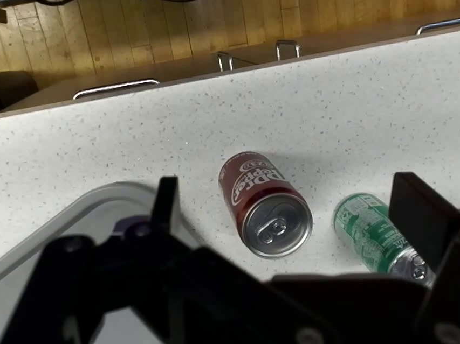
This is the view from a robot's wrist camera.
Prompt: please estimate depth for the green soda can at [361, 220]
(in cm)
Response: 36.7

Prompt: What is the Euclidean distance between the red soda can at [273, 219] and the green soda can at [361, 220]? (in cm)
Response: 12.3

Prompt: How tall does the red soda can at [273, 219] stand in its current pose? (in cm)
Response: 10.2

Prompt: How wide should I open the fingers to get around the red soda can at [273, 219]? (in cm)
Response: 4.9

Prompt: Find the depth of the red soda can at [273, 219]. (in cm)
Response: 29.0

